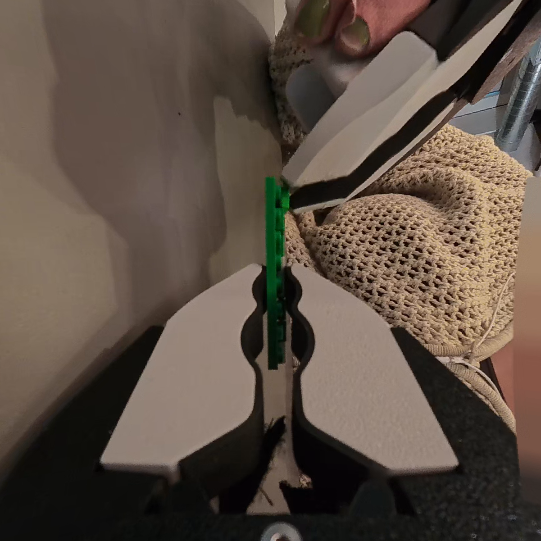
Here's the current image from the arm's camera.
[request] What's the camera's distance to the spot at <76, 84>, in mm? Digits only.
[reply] 106
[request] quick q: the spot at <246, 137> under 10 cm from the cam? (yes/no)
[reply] no
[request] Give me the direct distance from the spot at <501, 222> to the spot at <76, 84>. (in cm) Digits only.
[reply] 31.7
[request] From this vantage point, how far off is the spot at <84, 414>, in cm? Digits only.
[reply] 7.1
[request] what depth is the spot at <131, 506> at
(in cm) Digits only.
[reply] 5.5
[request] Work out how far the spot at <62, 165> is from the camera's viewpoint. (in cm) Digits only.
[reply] 9.5
